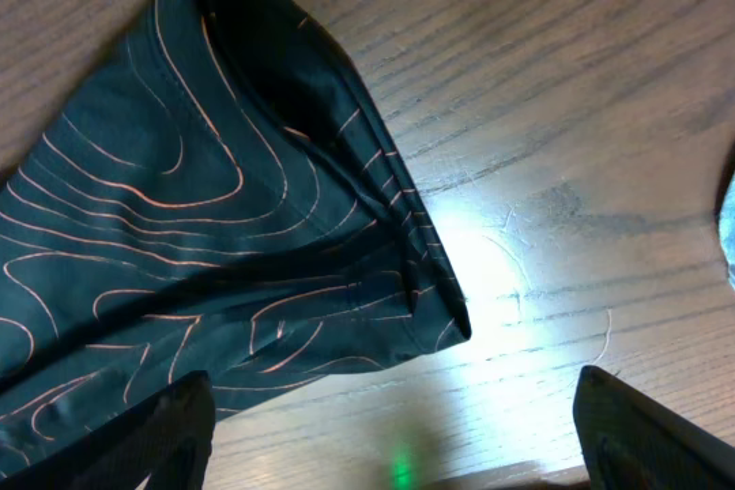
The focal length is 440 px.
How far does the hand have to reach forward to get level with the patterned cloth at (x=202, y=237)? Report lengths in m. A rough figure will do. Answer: 0.08 m
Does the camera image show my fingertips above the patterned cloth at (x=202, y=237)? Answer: no
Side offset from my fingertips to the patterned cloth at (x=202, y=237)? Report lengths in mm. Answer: 71 mm left
